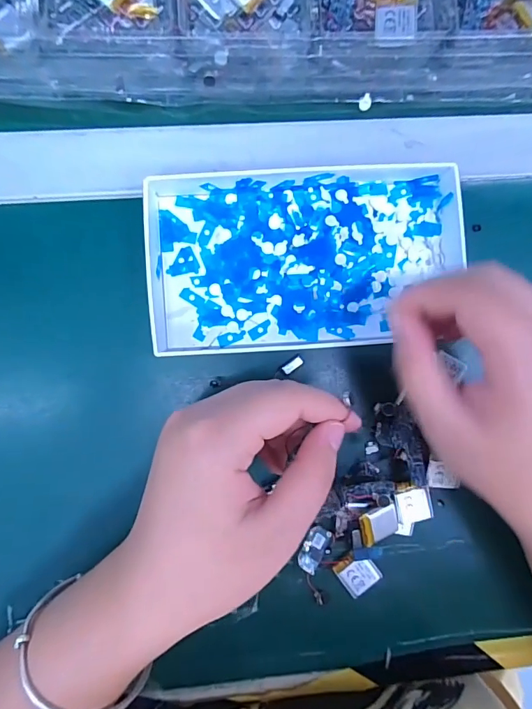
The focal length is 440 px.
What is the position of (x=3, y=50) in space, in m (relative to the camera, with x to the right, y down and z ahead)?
(-0.134, -0.155, 0.225)

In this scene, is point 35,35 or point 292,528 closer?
point 292,528

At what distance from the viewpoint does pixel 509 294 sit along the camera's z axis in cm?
17.8

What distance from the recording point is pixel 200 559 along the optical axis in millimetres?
175

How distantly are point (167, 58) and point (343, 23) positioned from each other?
95 mm

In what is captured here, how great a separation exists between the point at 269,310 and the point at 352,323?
51mm

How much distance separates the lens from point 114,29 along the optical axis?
22.7 cm

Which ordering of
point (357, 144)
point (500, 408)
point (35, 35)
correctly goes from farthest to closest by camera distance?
point (357, 144), point (35, 35), point (500, 408)

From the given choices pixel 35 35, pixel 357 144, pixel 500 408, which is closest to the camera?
pixel 500 408

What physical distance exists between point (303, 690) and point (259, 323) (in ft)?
0.718

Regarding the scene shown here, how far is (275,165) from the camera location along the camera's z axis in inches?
10.39

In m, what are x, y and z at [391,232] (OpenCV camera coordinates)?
(0.075, -0.074, 0.261)

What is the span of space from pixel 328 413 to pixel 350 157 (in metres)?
0.166

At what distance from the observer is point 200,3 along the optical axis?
22.8 cm

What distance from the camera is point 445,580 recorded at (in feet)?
0.901

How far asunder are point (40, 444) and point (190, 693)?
17.00 inches

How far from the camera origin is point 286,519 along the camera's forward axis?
0.581 feet

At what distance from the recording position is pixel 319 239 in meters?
0.261

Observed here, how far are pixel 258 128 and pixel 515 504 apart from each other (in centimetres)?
24.6

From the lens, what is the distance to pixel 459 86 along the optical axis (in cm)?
25.4

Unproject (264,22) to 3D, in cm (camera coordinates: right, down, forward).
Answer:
(0.0, -17.8, 23.3)

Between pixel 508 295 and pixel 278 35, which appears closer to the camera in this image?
pixel 508 295

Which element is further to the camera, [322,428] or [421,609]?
[421,609]
